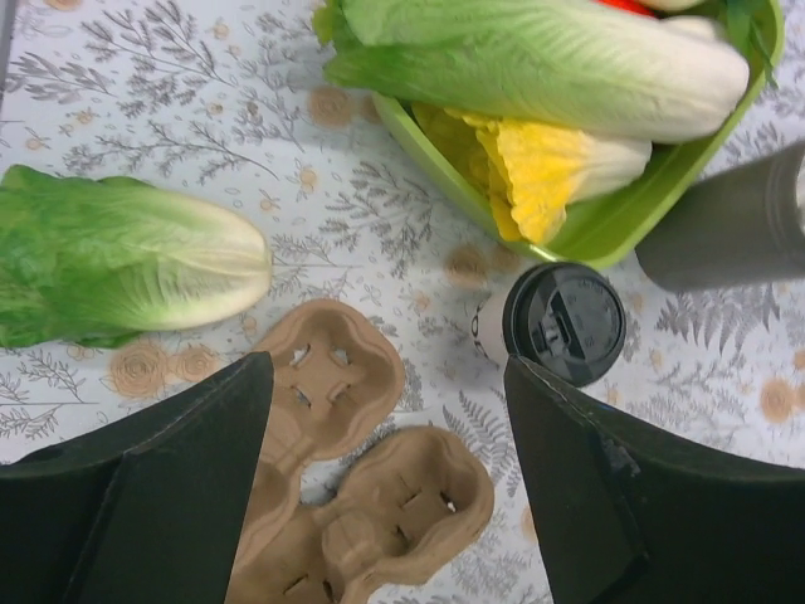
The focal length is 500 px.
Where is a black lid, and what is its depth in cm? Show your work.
Location: (562, 313)
Opposite edges: (512, 291), (622, 347)
Apparent size = sqrt((622 - 512)**2 + (347 - 291)**2) = 123 px
Actual size ~ 8.6 cm
Distance = focal length * actual size / apparent size = 500 * 8.6 / 123 = 35.0 cm
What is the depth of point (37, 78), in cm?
37.4
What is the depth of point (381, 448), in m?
0.394
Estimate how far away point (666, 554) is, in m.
0.064
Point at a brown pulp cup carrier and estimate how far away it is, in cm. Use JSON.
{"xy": [415, 500], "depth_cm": 39.1}
